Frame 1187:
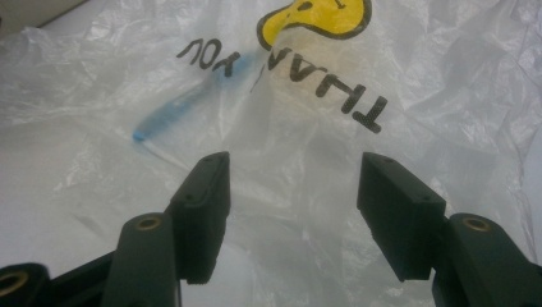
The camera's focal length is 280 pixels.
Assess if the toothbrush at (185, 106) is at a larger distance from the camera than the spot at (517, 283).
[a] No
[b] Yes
b
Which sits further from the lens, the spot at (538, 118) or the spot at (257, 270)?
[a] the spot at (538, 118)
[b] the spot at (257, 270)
a
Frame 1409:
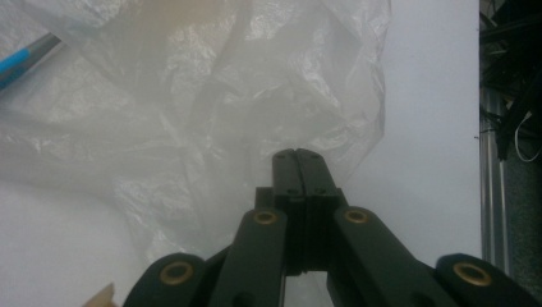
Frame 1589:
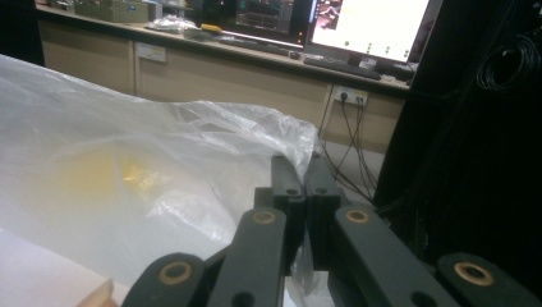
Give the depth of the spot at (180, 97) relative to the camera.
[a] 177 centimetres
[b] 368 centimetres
a
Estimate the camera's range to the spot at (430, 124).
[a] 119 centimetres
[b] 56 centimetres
a
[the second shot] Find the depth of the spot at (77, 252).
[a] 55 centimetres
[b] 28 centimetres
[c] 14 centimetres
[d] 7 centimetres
c
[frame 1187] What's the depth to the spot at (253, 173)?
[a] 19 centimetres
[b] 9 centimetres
a
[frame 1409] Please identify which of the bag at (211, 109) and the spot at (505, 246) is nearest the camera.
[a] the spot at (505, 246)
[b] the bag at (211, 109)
b
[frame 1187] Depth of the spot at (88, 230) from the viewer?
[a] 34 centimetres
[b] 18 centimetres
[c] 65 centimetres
b
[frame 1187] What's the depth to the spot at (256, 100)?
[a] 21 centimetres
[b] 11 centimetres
a
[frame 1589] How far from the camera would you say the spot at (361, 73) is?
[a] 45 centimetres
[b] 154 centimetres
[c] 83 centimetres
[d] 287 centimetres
b
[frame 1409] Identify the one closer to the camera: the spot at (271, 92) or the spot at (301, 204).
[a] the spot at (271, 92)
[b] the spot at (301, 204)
b
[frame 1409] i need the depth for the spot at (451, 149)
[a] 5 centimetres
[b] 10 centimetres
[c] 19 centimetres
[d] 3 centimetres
c
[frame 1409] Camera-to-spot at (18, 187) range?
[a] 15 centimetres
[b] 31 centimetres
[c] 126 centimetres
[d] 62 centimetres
a
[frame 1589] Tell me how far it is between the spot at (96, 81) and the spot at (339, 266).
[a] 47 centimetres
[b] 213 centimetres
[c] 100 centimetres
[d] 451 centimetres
b
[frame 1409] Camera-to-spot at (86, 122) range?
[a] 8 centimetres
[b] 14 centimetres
b
